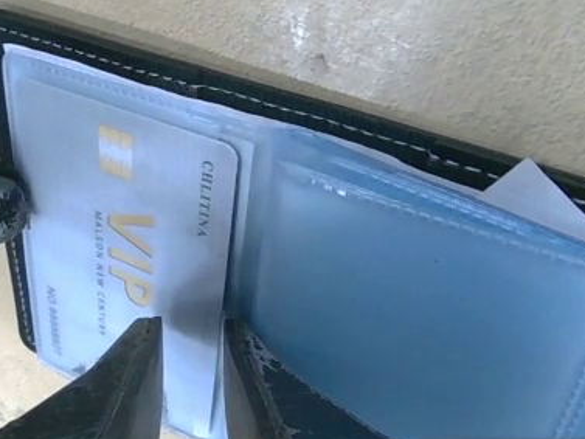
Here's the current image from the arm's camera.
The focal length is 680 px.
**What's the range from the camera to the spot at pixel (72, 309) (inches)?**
About 6.6 in.

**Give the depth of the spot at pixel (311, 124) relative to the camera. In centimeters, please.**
About 11.7 cm.

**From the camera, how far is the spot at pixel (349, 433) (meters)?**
About 0.083 m.

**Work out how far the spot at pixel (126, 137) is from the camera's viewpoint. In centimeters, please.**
About 13.3 cm.

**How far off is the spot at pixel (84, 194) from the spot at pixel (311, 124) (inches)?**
About 2.3 in.

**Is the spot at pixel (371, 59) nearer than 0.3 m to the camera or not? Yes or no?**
Yes.

